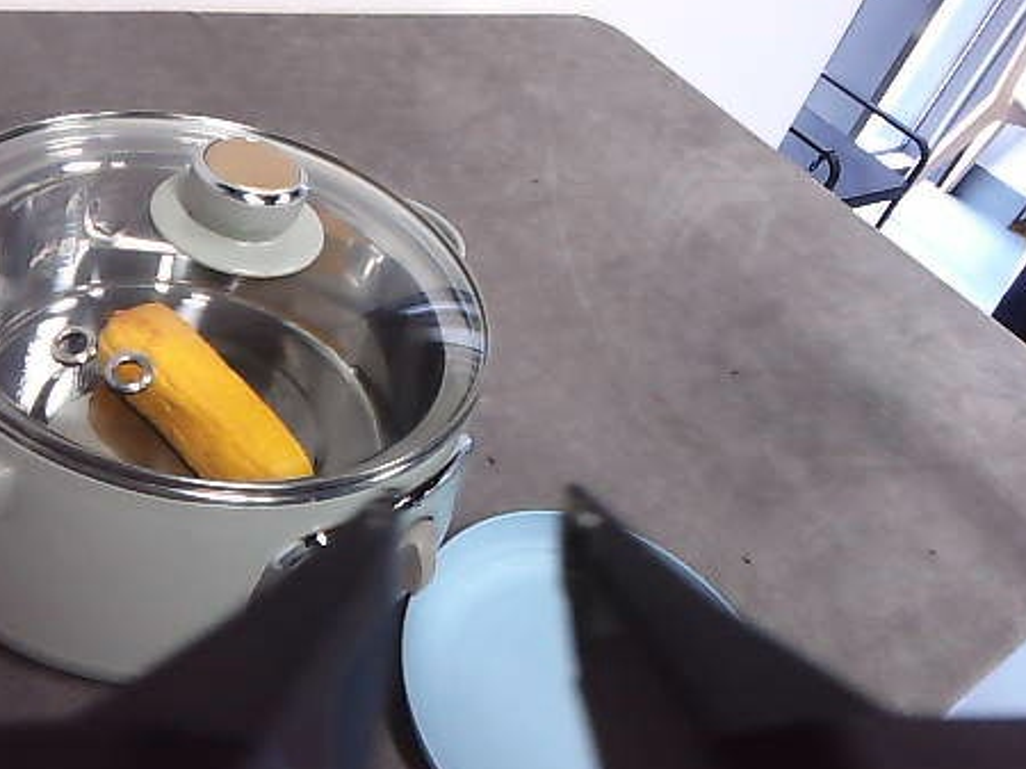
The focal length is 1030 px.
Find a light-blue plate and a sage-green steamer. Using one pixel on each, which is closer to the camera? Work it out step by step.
Light-blue plate: pixel (500, 678), depth ~ 48.5 cm
Sage-green steamer: pixel (80, 541), depth ~ 36.2 cm
Compare the depths: 36.2 < 48.5
Closer to the camera: sage-green steamer
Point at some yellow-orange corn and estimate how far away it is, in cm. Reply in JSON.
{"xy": [204, 395], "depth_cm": 44.9}
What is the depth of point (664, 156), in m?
1.01
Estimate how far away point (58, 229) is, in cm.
47.0
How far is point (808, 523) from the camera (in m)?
0.66
